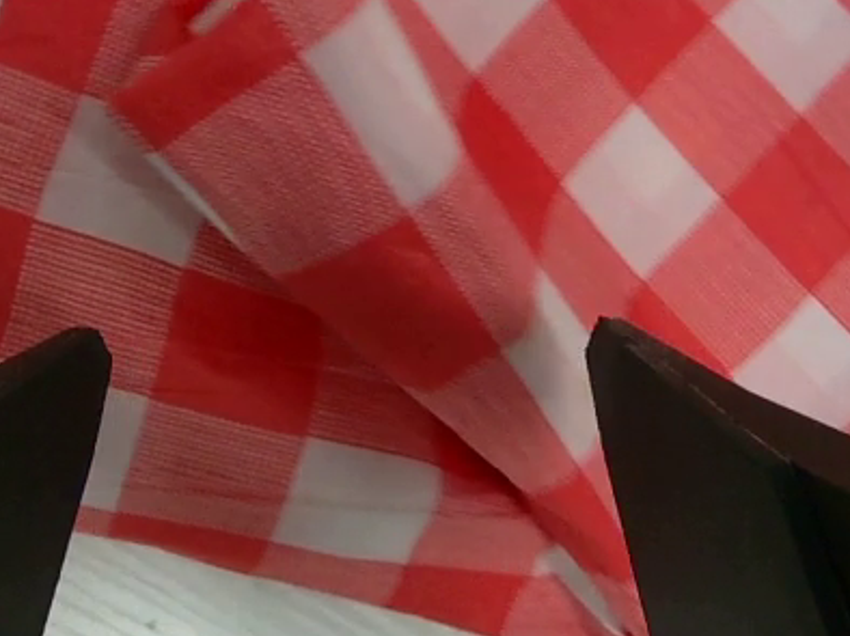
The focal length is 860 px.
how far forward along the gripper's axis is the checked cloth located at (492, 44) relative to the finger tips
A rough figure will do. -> Close to 7 cm.
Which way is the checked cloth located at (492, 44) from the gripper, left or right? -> Right for the checked cloth located at (492, 44).
